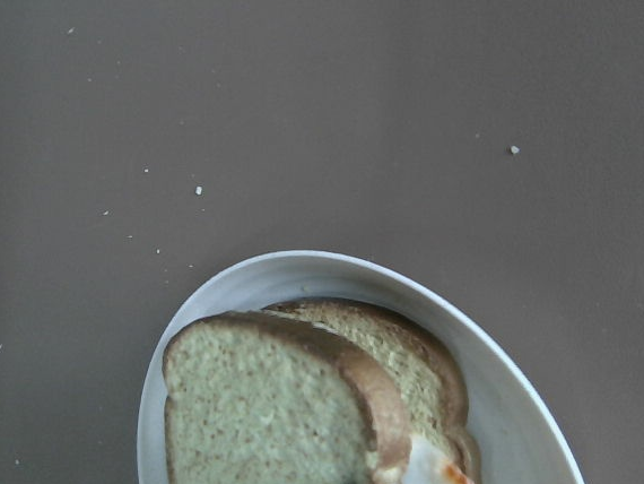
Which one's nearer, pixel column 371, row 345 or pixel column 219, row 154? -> pixel column 371, row 345
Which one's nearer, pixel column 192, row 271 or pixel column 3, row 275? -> pixel column 192, row 271
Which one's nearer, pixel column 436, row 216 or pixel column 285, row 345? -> pixel column 285, row 345
